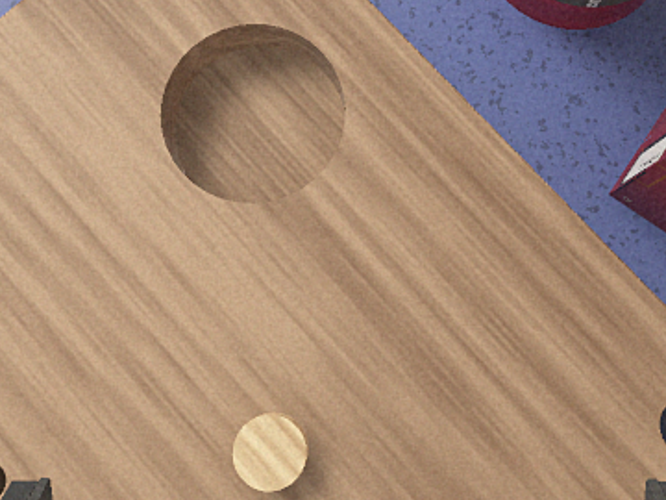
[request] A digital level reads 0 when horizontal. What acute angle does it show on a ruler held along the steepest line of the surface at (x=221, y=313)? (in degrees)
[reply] 0 degrees
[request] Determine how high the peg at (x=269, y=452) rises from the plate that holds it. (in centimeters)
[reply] 0.7 cm
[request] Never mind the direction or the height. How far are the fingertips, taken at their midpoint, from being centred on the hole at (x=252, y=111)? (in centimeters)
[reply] 8.1 cm
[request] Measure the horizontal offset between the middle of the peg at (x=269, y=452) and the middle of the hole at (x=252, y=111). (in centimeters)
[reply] 7.2 cm
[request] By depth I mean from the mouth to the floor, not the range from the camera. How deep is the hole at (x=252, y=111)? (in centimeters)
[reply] 1.6 cm
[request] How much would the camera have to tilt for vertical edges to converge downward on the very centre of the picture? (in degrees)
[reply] 7 degrees
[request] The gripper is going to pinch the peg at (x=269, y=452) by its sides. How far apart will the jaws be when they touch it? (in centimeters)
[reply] 1.5 cm
